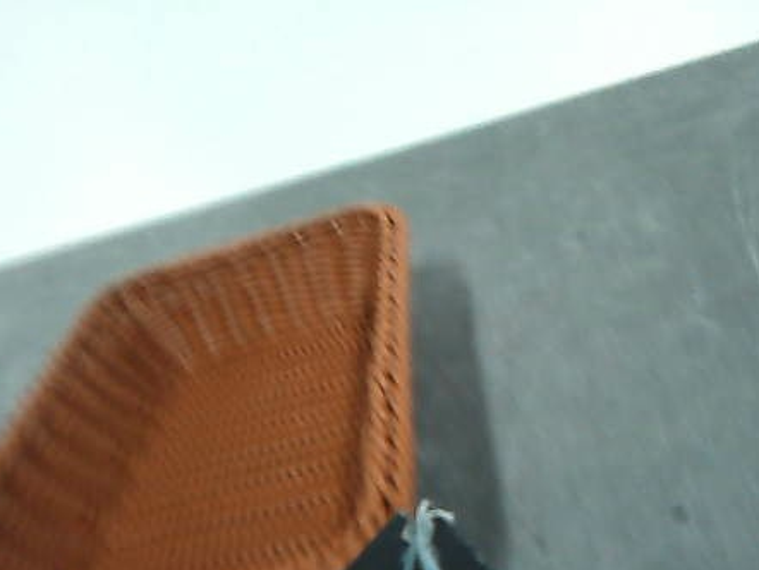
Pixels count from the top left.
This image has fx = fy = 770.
Looking down the gripper's axis, how far ahead of the tips is the wicker basket at (191, 469)? Reply in plain English. Answer: Approximately 22.8 cm.
Where is the wicker basket at (191, 469) left-right relative to the gripper fingers, and how far? Reply in plain English. Answer: Maybe 11.6 cm left.
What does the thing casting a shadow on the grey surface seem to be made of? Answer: It seems to be made of woven wicker or a plastic imitation of it.
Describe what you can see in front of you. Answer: An empty orange-brown woven basket sits on a grey surface, casting a shadow to its right. Beyond the surface's slanted edge is a bright, whitish area. The tip of a dark gripper with something pale on it shows at the bottom, and the view is a little blurry.
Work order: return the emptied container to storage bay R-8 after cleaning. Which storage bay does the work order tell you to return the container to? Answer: The work order says to return it to storage bay R-8.
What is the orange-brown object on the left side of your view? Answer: A woven basket
